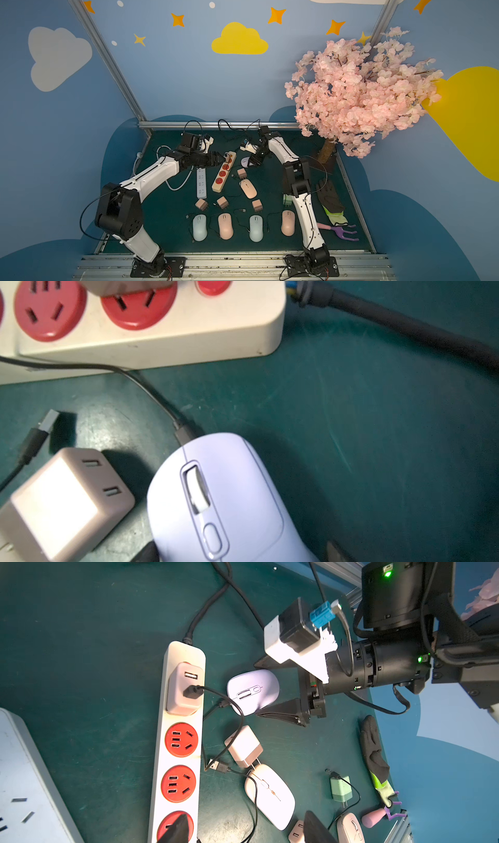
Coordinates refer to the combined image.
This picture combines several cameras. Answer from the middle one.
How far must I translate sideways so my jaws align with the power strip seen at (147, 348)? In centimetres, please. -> I'd say 4.6 centimetres to the left.
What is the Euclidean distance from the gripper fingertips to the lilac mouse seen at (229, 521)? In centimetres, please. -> approx 2.7 centimetres
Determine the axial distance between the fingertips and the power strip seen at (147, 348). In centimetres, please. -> The power strip seen at (147, 348): 5.0 centimetres.
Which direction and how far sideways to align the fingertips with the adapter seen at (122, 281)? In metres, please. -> Approximately 0.050 metres to the left.
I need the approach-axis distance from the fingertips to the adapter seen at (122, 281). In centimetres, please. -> Around 4.4 centimetres to go.
